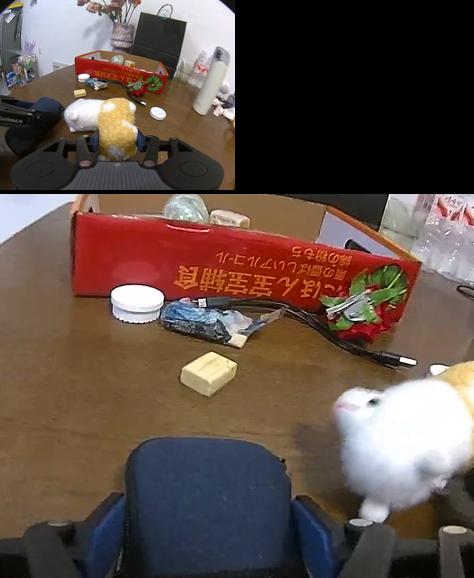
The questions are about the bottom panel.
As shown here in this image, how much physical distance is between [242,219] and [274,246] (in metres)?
0.182

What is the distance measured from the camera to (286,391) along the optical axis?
0.910ft

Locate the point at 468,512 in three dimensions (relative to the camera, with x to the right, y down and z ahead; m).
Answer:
(0.134, 0.071, 0.215)

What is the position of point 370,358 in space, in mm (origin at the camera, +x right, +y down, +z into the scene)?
(108, -22, 338)

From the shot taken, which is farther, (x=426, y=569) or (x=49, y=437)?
(x=49, y=437)

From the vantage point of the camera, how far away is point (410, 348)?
0.384m

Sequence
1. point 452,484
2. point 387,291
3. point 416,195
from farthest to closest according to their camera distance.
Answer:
point 416,195, point 387,291, point 452,484

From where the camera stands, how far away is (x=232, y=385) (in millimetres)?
272

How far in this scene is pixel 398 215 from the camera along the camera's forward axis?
2.107 ft

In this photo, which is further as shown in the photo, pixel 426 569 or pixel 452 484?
pixel 452 484

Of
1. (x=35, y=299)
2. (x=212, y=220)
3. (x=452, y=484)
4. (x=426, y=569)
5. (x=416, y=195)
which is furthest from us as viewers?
(x=416, y=195)

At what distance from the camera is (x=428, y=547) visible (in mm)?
91

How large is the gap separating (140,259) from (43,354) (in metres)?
0.113

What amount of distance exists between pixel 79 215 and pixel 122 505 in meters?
0.246

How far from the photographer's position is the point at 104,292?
0.336m

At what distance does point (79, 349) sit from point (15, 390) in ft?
0.192

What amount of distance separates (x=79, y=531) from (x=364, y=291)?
31.6 cm

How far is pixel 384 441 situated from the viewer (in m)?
0.178

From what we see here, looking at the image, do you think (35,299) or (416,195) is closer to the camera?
(35,299)

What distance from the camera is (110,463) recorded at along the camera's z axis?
0.647 ft

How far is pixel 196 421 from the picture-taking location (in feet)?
0.776

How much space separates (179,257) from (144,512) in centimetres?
24.6

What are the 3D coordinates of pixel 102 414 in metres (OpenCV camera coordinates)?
(-0.072, 0.015, 0.224)
